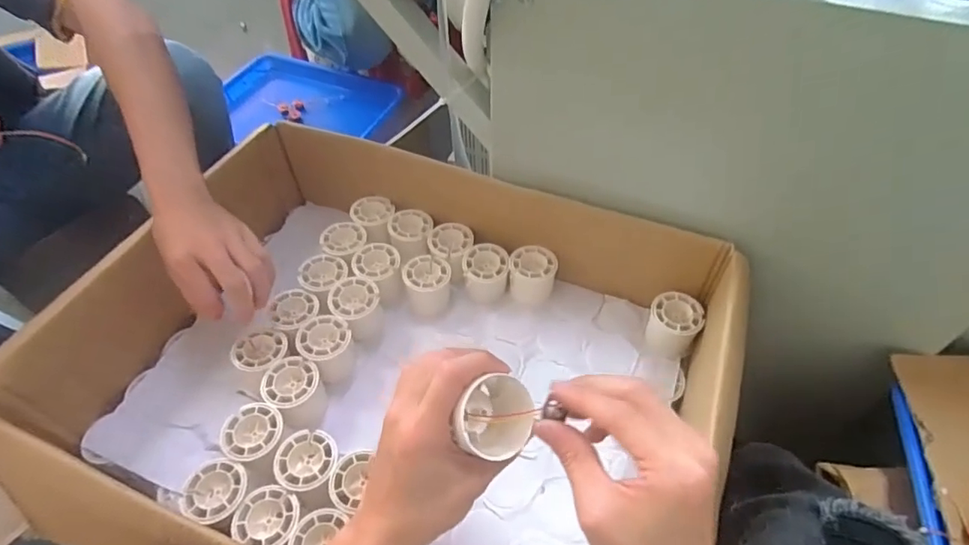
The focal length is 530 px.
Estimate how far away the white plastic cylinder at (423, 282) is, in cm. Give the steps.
Opposite edges: (427, 254), (427, 318)
Actual size ≈ 7.6 cm
Apparent size = 318 − 254 = 64 px
Distance = focal length × actual size / apparent size = 530 × 7.6 / 64 = 62.9 cm
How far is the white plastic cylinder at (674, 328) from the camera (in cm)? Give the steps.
Opposite edges: (674, 291), (674, 359)
Actual size ≈ 7.5 cm
Apparent size = 359 − 291 = 68 px
Distance = focal length × actual size / apparent size = 530 × 7.5 / 68 = 58.5 cm
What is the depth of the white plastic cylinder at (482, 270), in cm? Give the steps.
Opposite edges: (486, 243), (486, 304)
Actual size ≈ 7.4 cm
Apparent size = 304 − 243 = 61 px
Distance = focal length × actual size / apparent size = 530 × 7.4 / 61 = 64.3 cm
